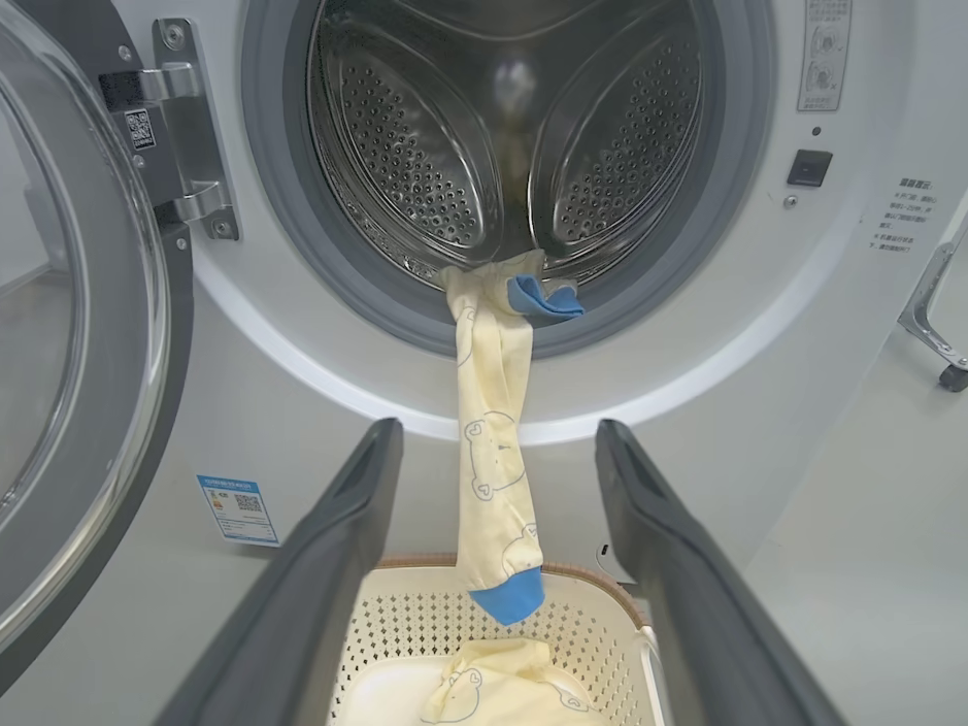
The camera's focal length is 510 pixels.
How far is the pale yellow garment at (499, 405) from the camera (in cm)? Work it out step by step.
True size ≈ 25.2 cm
Edges: (491, 264), (510, 575)
Apparent size = √((510 − 491)² + (575 − 264)²) = 312 px
Distance = focal length × true size / apparent size = 510 × 25.2 / 312 = 41.2 cm
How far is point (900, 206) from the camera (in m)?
0.300
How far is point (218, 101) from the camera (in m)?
0.312
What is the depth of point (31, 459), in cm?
23.5
